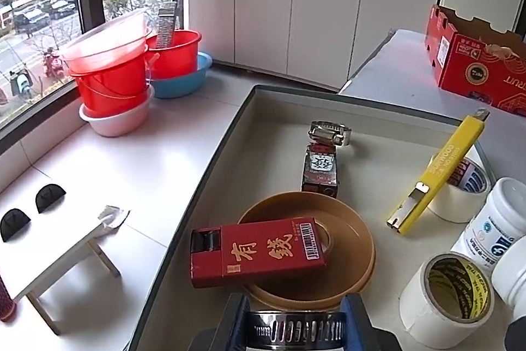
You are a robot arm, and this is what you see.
the red box @ (282,247) estimated length = 2.6 inches
Distance (the yellow utility knife @ (442,165), the red box @ (282,247)) = 5.1 inches
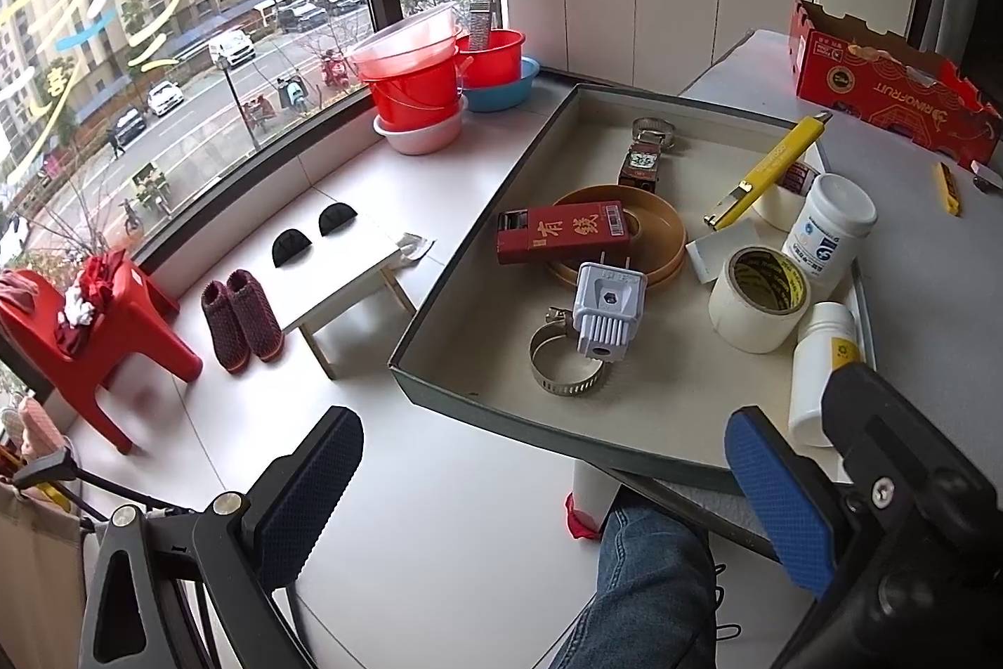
the white two-pin plug estimated length = 1.7 inches
Distance (the white two-pin plug @ (610,294), the brown dish @ (657,228)) = 3.0 inches
